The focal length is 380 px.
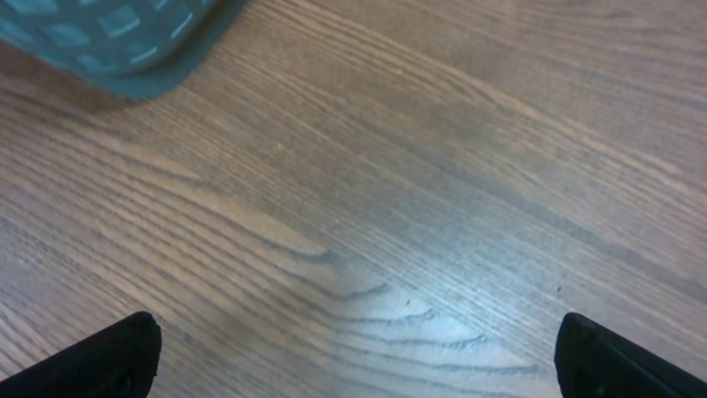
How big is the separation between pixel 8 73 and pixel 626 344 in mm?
371

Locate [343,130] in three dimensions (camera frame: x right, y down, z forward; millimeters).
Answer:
(-7, -46, 255)

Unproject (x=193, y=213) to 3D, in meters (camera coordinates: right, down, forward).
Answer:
(-0.100, 0.009, 0.234)

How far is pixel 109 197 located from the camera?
0.236m

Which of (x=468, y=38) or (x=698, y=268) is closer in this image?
(x=698, y=268)

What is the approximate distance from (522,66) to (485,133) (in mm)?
67

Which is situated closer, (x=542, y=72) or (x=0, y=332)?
(x=0, y=332)

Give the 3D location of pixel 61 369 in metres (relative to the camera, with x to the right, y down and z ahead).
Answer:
(-0.051, 0.030, 0.064)

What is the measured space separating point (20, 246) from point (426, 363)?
0.824 feet

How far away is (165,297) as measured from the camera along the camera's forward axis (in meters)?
0.217

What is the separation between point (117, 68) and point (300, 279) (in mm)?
161

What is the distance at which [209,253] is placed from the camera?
0.740 ft

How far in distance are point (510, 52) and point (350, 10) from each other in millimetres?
126

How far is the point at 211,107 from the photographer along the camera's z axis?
0.259 metres

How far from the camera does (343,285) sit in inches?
8.70

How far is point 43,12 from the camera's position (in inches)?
6.57

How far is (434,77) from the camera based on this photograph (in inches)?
10.71

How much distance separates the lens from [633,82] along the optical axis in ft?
0.905

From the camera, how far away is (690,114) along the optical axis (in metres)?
0.268

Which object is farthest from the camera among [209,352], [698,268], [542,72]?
[542,72]

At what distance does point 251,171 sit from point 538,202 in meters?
0.187

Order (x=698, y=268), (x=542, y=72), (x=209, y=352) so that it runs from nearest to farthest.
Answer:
(x=209, y=352) < (x=698, y=268) < (x=542, y=72)

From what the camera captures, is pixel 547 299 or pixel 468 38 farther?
pixel 468 38
